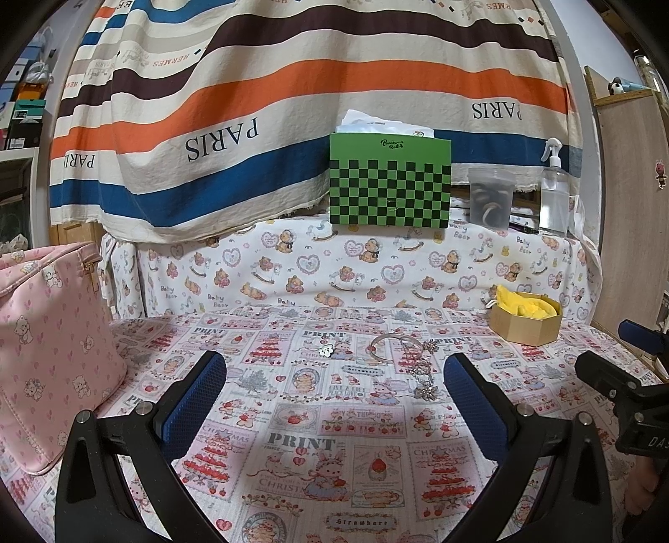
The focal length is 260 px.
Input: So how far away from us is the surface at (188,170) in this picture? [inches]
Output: Looks like 13 inches.
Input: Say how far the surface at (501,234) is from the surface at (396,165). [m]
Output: My estimate is 0.21 metres.
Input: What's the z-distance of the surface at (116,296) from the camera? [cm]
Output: Its depth is about 46 centimetres.
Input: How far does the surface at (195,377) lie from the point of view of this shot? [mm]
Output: It's 81 millimetres away.
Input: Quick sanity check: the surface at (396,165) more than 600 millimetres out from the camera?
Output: no
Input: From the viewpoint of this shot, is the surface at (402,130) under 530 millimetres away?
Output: yes
